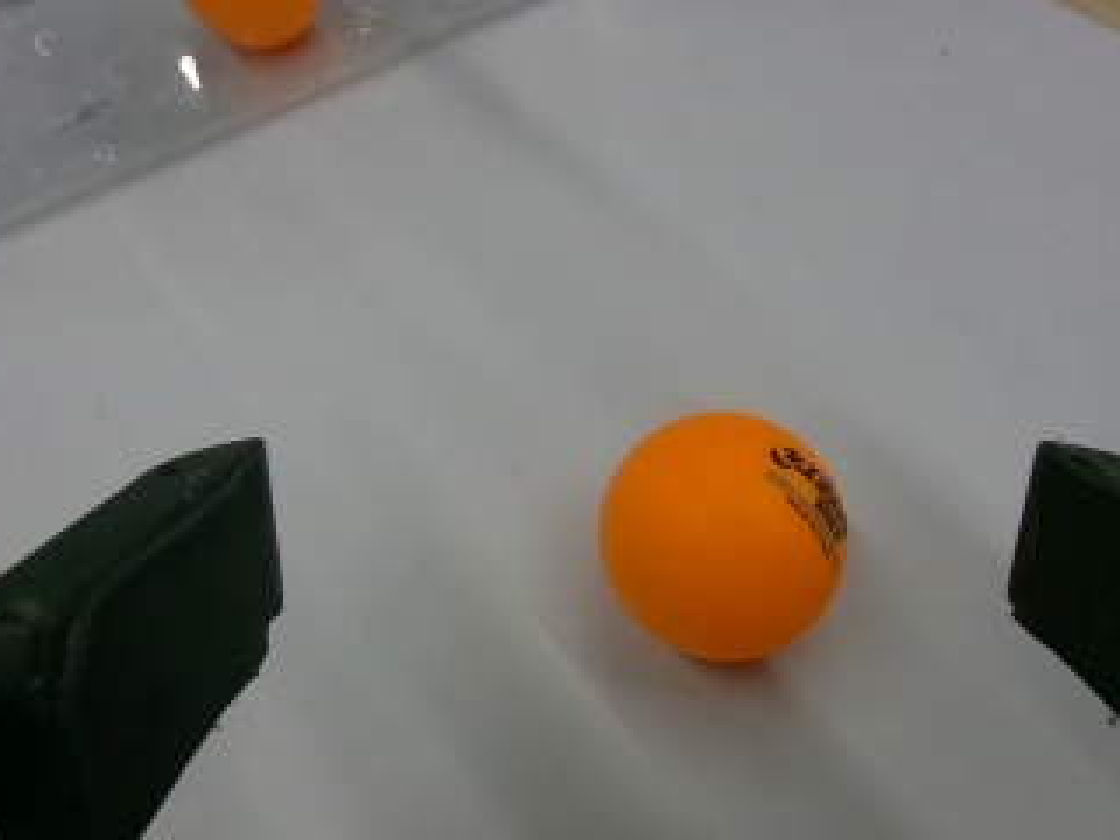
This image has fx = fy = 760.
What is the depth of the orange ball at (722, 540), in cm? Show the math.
Physical span ≈ 3.7 cm
Edge pixels: (722, 414), (722, 659)
Span in the image = 659 - 414 = 245 px
Distance = focal length · physical span / span in the image = 760 · 3.7 / 245 = 11.5 cm
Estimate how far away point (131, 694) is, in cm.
6.0
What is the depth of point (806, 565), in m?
0.107
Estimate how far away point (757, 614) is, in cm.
10.8
